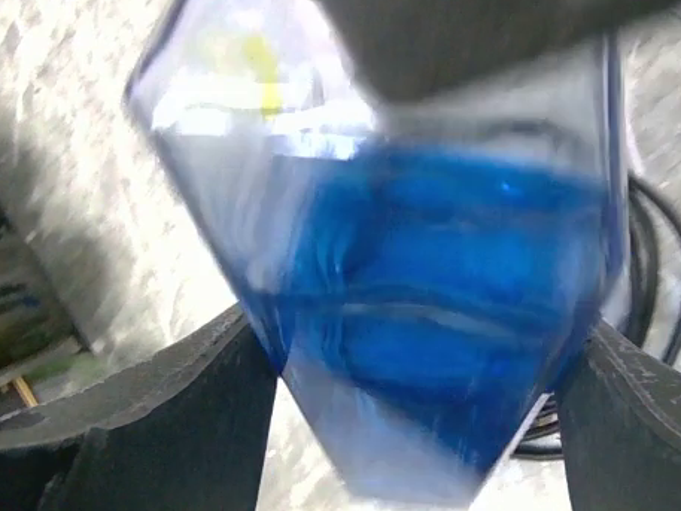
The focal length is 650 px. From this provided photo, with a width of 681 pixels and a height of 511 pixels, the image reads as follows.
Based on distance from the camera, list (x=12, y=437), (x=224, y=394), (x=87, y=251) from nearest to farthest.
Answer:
1. (x=12, y=437)
2. (x=224, y=394)
3. (x=87, y=251)

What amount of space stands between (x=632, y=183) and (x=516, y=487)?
169 millimetres

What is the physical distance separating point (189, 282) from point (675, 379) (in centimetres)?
34.3

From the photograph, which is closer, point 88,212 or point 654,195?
point 654,195

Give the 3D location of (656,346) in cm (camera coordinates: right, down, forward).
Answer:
(15.8, 4.6, 30.4)

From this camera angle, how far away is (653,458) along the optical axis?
74 millimetres

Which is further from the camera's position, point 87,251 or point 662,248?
point 87,251

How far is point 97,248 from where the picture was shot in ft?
1.400

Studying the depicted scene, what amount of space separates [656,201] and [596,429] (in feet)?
0.778

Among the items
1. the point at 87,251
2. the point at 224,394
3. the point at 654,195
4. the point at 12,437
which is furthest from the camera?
the point at 87,251

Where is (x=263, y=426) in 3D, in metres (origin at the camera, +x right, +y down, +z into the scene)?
(-0.015, 0.034, 0.133)

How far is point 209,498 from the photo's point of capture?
4.16 inches

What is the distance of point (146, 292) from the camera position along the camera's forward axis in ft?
1.356

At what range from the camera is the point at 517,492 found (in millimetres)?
330

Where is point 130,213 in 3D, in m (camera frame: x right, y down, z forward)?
(-0.126, -0.026, 0.419)

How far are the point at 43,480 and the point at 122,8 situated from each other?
416 millimetres

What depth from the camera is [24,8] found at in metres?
0.453

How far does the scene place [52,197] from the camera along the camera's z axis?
440mm

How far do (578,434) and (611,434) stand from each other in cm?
2.4

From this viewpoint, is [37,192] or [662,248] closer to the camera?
[662,248]

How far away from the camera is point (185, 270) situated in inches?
15.91

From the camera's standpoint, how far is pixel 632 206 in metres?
0.308
